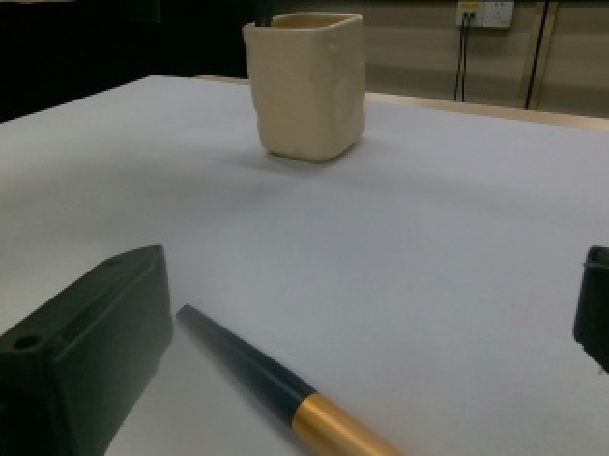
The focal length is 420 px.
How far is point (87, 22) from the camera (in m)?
0.993
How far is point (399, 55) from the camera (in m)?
1.520
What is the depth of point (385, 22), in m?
1.479
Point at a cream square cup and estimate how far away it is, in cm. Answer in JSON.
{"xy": [304, 53], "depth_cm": 30.9}
